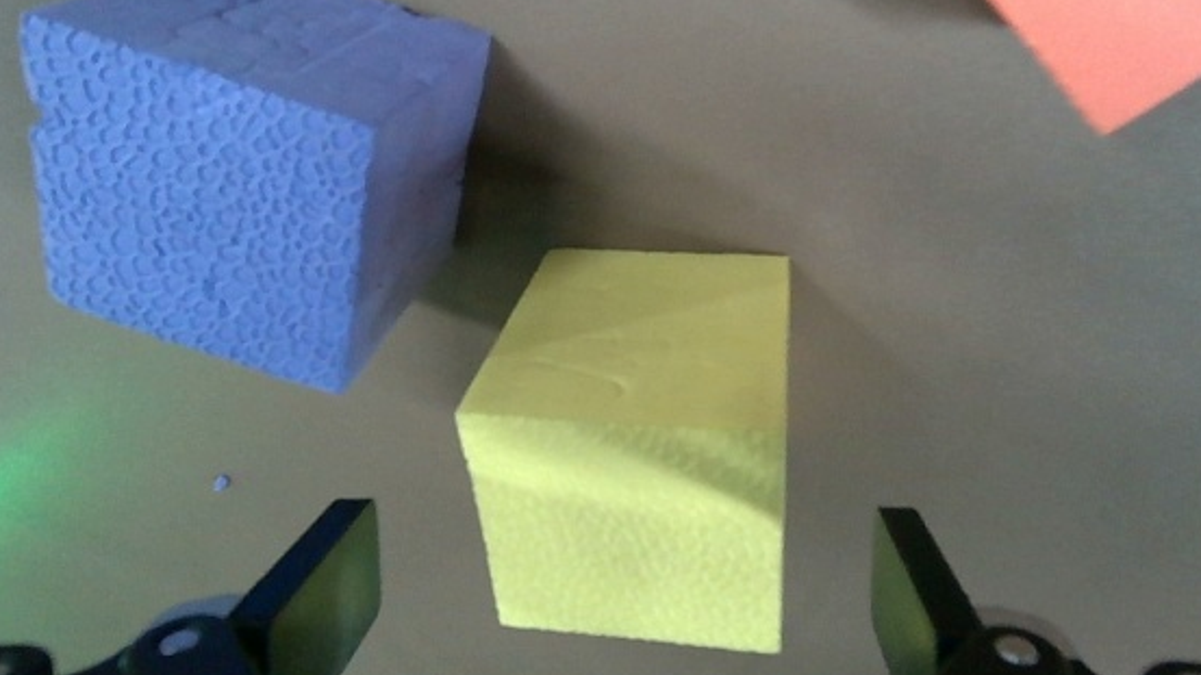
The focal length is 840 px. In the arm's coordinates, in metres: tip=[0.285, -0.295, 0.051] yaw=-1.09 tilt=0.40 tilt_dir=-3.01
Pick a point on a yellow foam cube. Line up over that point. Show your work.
Yellow foam cube: at (637, 448)
Spot straight below the gripper: (627, 548)
Error right in the picture ≈ 0.004 m
Error up in the picture ≈ 0.026 m
Picture right, in the arm's axes = (cos(yaw), sin(yaw)) = (cos(-1.09), sin(-1.09)) = (0.462, -0.887)
Picture up, in the arm's axes = (-sin(yaw), cos(yaw)) = (0.887, 0.462)
Move = error right × picture right + error up × picture up = 0.004 × (0.462, -0.887) + 0.026 × (0.887, 0.462) = (0.025, 0.008) m
Target = tip + move = (0.285, -0.295) + (0.025, 0.008) = (0.310, -0.287) m
Length of the move = √(0.025² + 0.008²) = 0.026 m
Lined up to begin with (within 0.02 m)? 0.026 ≥ 0.02, so no
